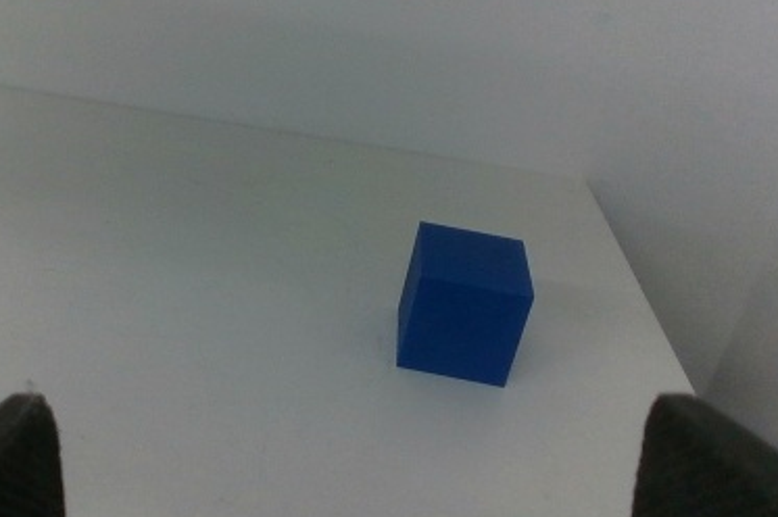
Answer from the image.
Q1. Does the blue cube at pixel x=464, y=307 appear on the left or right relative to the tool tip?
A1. For the blue cube at pixel x=464, y=307, it's right.

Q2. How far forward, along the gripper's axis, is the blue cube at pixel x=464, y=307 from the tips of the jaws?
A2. Looks like 25.9 cm.

